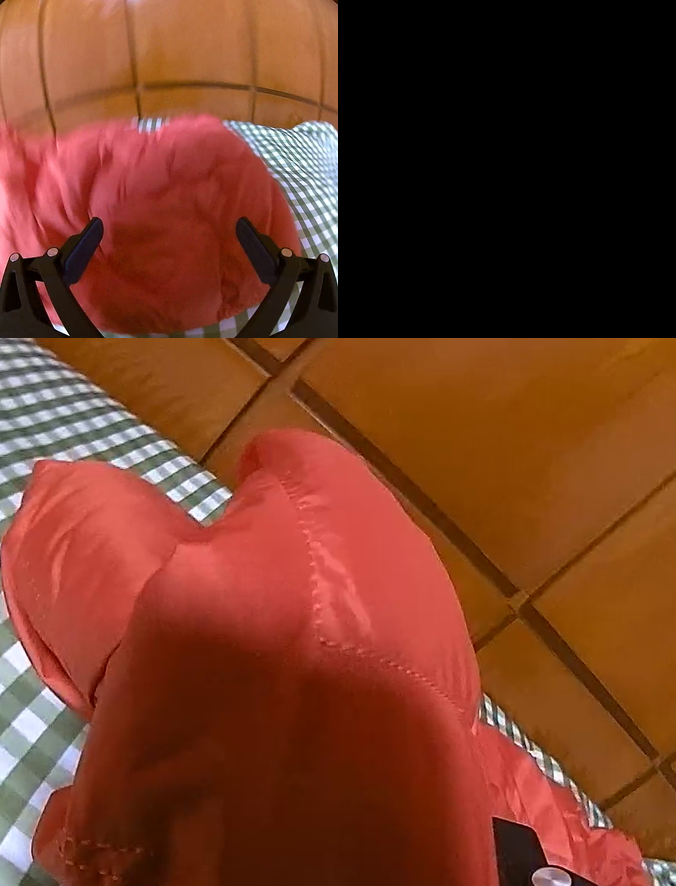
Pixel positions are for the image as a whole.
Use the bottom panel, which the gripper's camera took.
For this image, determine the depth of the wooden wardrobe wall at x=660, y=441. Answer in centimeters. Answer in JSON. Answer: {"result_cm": 48.8}
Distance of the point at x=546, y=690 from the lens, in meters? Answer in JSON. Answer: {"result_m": 0.655}
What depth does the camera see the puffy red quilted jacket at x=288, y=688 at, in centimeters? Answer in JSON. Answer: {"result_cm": 5.5}
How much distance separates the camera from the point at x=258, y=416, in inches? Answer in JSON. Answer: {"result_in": 22.2}
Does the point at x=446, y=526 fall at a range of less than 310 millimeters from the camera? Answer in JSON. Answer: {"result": false}
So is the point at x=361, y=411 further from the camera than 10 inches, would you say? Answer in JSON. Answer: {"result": true}
